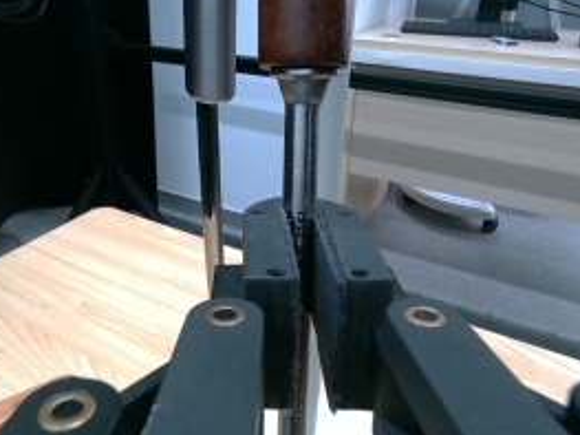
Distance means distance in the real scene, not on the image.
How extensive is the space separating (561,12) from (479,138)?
0.505 metres

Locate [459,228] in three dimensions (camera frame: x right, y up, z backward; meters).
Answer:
(0.646, -0.041, -1.882)

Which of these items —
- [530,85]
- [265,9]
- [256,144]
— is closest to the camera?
[265,9]

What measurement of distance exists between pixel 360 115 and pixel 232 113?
0.442 metres

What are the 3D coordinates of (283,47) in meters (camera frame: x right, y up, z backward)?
(-0.001, 0.033, -0.092)

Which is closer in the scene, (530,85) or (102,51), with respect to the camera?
(530,85)

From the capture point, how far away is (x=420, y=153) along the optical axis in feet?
4.709

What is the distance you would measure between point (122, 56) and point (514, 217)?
1591 millimetres

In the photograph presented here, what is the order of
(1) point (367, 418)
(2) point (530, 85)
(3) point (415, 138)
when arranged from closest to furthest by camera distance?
(1) point (367, 418) → (2) point (530, 85) → (3) point (415, 138)

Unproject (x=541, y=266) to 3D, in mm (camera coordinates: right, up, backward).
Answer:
(846, -163, -1679)

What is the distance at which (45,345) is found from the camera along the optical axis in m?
0.453

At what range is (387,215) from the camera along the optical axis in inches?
77.31

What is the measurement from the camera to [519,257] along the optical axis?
172.0 centimetres

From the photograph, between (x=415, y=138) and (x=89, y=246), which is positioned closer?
(x=89, y=246)

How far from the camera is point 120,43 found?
138.8 cm

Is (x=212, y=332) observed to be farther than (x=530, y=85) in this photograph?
No

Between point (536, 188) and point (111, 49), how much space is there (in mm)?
1282

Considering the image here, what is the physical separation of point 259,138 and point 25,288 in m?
1.160

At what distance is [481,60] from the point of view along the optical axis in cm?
120.0

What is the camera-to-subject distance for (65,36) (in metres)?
1.484

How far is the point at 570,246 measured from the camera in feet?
5.911

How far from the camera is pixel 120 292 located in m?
0.532

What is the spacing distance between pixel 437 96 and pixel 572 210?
1.840ft
